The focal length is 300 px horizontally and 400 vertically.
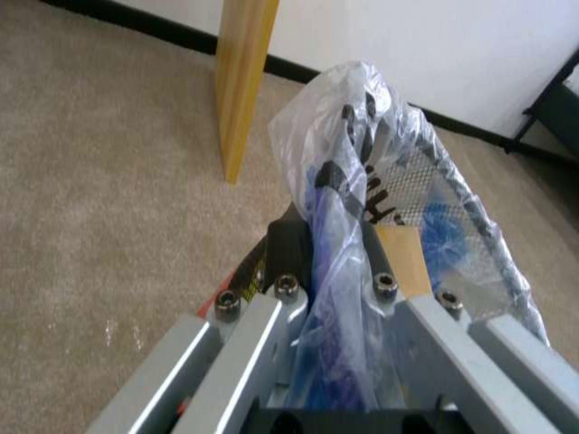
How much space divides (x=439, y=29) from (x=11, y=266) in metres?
1.370

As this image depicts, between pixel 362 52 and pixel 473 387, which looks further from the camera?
pixel 362 52

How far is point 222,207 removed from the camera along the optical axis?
25.38 inches

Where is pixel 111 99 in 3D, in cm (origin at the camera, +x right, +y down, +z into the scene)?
(-42.4, -20.9, 69.6)

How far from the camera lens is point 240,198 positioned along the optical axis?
68.1 cm

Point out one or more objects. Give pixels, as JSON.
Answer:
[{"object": "bag", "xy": [362, 181]}]

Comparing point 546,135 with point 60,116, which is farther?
point 546,135

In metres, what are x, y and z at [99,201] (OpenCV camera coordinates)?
(-0.352, -0.020, 0.541)

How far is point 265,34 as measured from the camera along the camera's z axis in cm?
50.9

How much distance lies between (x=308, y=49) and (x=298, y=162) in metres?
1.025

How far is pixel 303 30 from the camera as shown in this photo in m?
1.017

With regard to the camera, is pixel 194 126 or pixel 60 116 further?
pixel 194 126

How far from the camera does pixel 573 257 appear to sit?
1.199 m

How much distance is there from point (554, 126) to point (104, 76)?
191.3 cm

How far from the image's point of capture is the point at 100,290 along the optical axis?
459mm

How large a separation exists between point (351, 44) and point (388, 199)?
1017 mm

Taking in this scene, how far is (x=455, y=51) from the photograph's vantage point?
1215 mm

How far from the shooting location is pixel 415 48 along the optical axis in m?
1.162
